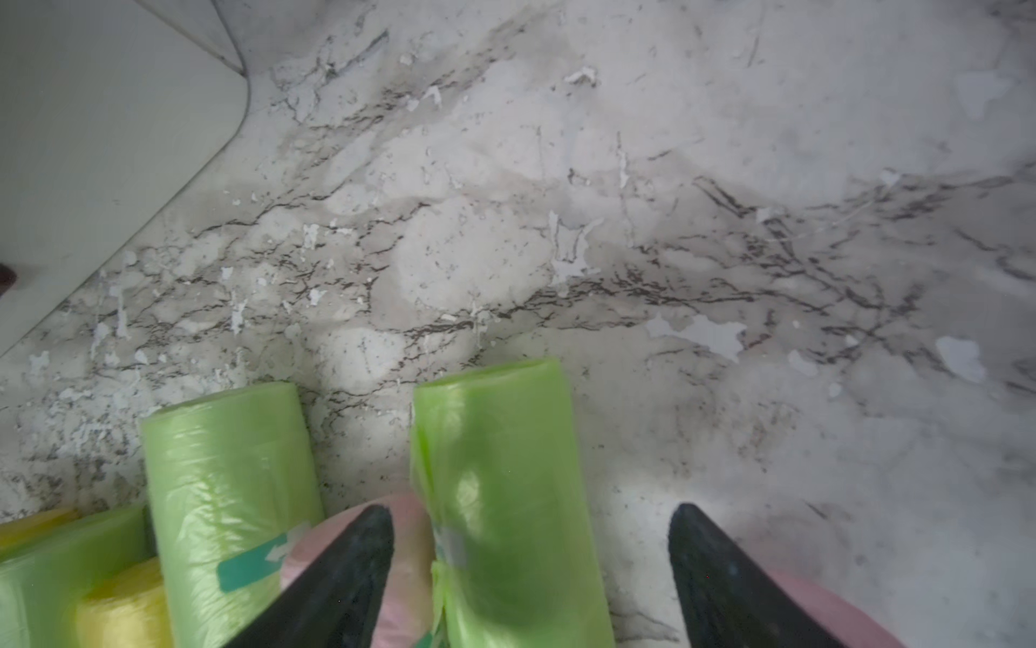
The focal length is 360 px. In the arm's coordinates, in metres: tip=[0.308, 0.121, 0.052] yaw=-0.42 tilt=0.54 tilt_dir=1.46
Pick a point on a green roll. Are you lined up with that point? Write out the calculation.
Green roll: pixel (503, 505)
Going straight down, the gripper lands at: (526, 518)
Gap right in the picture ≈ -0.006 m
Gap up in the picture ≈ 0.003 m
Picture right, in the arm's axes = (cos(yaw), sin(yaw)) = (cos(-0.42), sin(-0.42)) = (0.913, -0.408)
Picture up, in the arm's axes = (-sin(yaw), cos(yaw)) = (0.408, 0.913)
Move = gap right * picture right + gap up * picture up = -0.006 * (0.913, -0.408) + 0.003 * (0.408, 0.913) = (-0.004, 0.005) m
Target = tip + move = (0.308, 0.121) + (-0.004, 0.005) = (0.304, 0.126) m
Length of the move = sqrt((-0.004)^2 + 0.005^2) = 0.006 m
Lined up (within 0.02 m)? 0.006 < 0.02, so yes
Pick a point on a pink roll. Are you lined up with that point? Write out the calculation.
Pink roll: pixel (404, 562)
Going straight down, the gripper lands at: (526, 518)
Gap right in the picture ≈ -0.043 m
Gap up in the picture ≈ -0.022 m
Picture right, in the arm's axes = (cos(yaw), sin(yaw)) = (cos(-0.42), sin(-0.42)) = (0.913, -0.408)
Picture up, in the arm's axes = (-sin(yaw), cos(yaw)) = (0.408, 0.913)
Move = gap right * picture right + gap up * picture up = -0.043 * (0.913, -0.408) + (-0.022) * (0.408, 0.913) = (-0.048, -0.003) m
Target = tip + move = (0.308, 0.121) + (-0.048, -0.003) = (0.260, 0.118) m
Length of the move = sqrt((-0.048)^2 + (-0.003)^2) = 0.048 m
Lined up (within 0.02 m)? 0.048 >= 0.02, so no
